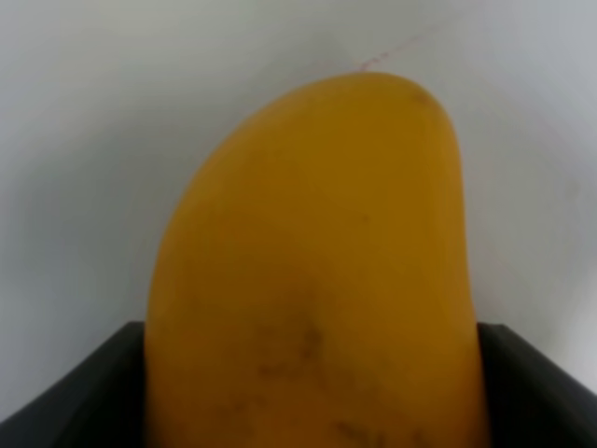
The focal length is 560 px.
Is it the spot at pixel <523, 224> or the mango at <317, 242> that's farther from the camera? Format: JSON
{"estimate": "spot at pixel <523, 224>"}
Distance between the mango at <317, 242> and the spot at pixel <490, 425> please
Measure in mm. A rough figure will do. Format: JSON
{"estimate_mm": 51}
How far into the scene is the spot at pixel <82, 351>, counting from the camera in mm? A rough figure will do. Format: JSON
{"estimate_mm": 135}
How far apart are the spot at pixel <230, 278> and the spot at pixel <242, 300> in real space, point to point in mm? A rough figure will do. Format: JSON
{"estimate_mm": 4}
Please report the distance between the lens and the spot at pixel <54, 20>. Measure in mm. A rough figure will do. Format: JSON
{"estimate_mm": 132}
Need depth of the spot at pixel <71, 243> from the camera. Measure in mm. A rough figure will do. Format: JSON
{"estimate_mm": 133}
